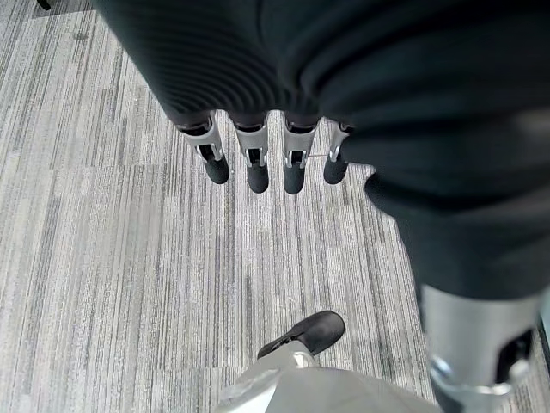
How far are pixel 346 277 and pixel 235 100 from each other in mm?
511

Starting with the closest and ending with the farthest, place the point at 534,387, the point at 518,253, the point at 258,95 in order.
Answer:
the point at 518,253
the point at 258,95
the point at 534,387

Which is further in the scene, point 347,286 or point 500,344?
point 347,286

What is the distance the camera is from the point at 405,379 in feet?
1.628

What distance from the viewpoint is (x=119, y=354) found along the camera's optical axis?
20.30 inches

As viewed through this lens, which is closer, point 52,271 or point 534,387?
point 534,387

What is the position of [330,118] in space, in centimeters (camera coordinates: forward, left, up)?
(7.2, -1.4, 2.8)

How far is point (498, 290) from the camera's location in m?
0.061

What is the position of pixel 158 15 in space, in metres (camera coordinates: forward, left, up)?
(0.055, 0.025, 0.042)

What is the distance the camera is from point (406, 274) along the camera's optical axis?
544mm

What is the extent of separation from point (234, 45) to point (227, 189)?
552 millimetres

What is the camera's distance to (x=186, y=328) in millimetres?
527

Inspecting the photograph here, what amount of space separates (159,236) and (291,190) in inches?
18.08

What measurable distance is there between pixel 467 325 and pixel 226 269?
51.6 centimetres

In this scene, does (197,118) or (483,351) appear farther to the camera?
(197,118)

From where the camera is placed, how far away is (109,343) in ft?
1.710

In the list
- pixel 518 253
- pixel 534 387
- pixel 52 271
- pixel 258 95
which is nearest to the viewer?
pixel 518 253

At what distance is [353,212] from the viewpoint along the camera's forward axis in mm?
582

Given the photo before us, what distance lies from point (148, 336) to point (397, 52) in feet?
1.990

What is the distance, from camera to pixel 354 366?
1.652 feet

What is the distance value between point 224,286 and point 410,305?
14.66 inches

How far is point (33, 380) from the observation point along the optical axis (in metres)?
0.504

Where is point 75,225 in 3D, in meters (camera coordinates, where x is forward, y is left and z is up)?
(0.585, 0.447, -0.007)
